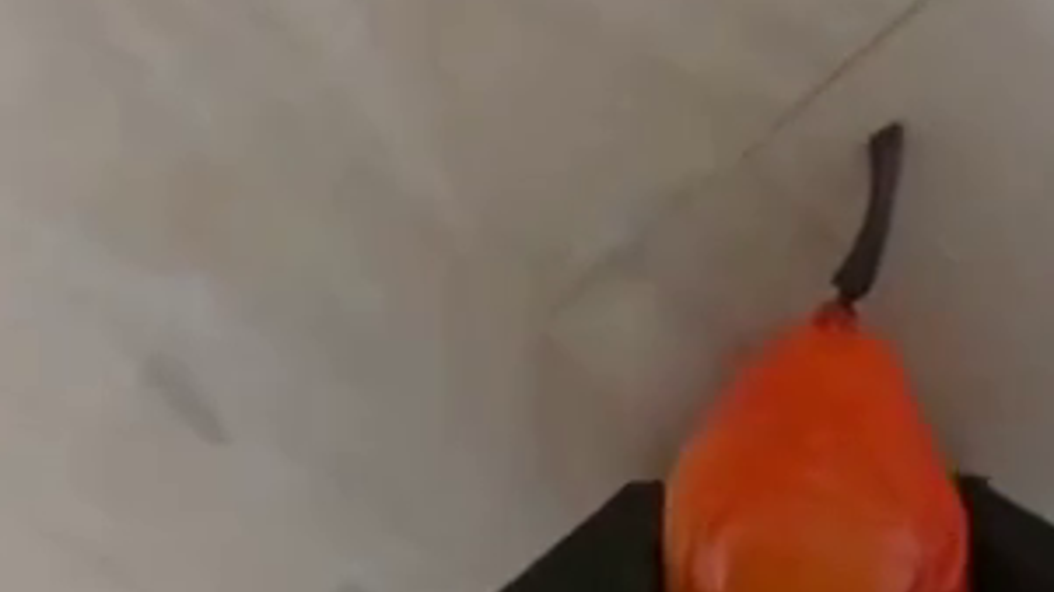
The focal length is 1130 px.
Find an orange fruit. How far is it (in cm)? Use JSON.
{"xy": [817, 530], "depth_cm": 8.7}
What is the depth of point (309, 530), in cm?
11.8
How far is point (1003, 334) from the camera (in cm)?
10.2
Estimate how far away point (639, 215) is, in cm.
10.3
